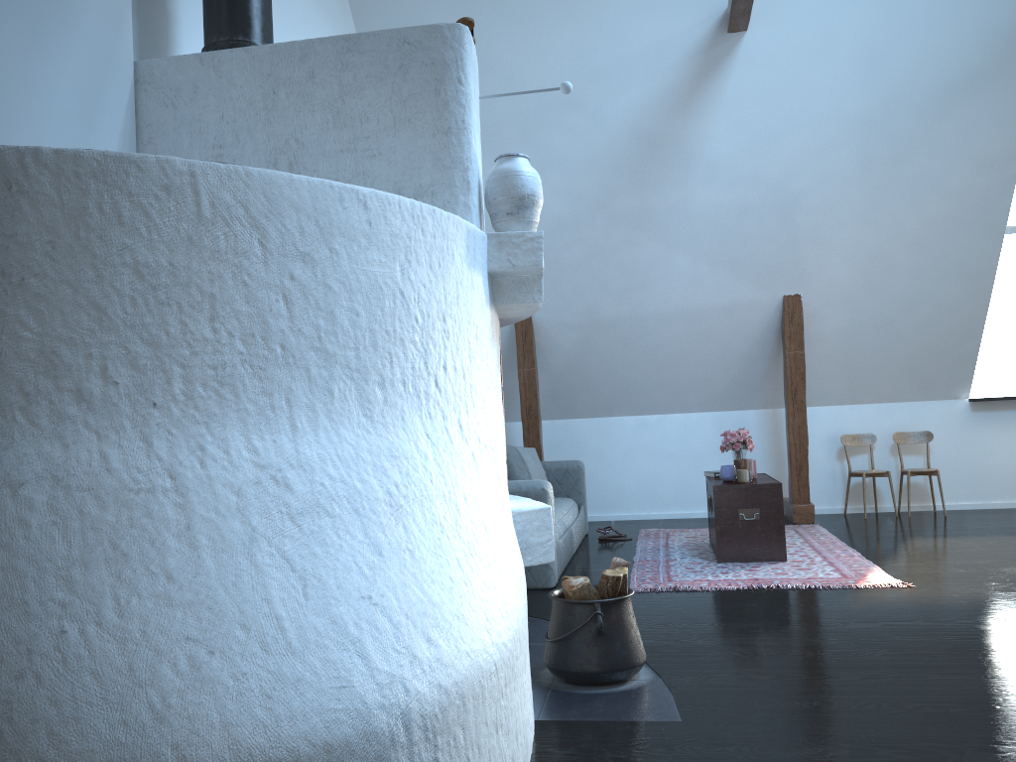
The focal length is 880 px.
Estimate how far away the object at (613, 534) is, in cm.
682.9
